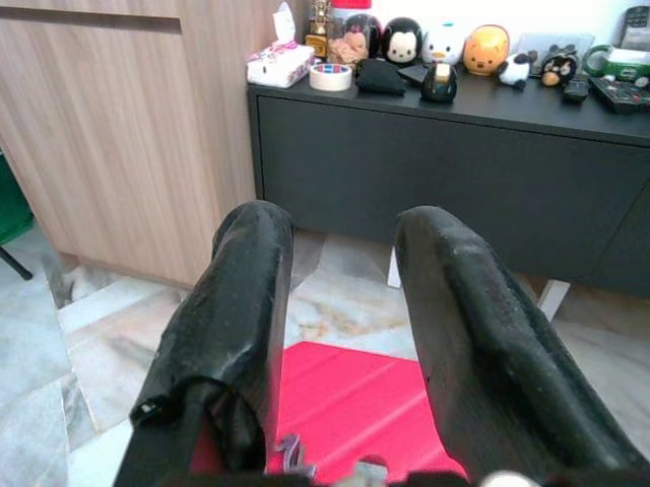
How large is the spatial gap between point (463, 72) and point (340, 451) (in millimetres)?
904

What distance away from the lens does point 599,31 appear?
0.935 meters

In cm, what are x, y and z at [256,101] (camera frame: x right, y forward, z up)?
(-14.2, 85.0, 28.2)

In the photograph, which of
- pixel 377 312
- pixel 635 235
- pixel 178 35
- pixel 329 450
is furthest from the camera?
pixel 377 312

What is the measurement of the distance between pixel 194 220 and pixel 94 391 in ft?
1.405

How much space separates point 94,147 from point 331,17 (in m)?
0.594

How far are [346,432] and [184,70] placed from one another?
611 millimetres

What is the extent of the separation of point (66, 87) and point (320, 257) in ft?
2.495

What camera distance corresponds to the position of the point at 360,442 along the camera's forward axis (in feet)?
1.205

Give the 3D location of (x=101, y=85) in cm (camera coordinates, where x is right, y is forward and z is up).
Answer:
(-41.7, 75.7, 28.2)

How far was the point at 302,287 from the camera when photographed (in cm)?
114.0

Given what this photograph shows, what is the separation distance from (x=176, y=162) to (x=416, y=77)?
1.749ft

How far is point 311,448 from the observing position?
1.184ft

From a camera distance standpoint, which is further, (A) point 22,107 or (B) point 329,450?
(A) point 22,107

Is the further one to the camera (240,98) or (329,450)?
(240,98)

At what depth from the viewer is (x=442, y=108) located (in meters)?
0.780

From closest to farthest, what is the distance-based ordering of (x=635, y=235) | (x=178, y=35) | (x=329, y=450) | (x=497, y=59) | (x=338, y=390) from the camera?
(x=329, y=450), (x=338, y=390), (x=178, y=35), (x=635, y=235), (x=497, y=59)

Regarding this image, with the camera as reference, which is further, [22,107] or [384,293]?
[384,293]

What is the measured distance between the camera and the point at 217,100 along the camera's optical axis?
762 mm

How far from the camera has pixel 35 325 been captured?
3.315 ft

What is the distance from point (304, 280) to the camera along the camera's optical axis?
116.3 centimetres

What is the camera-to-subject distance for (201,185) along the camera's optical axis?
2.678 feet

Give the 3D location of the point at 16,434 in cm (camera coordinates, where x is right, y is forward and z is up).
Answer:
(-60.6, 80.1, -39.2)
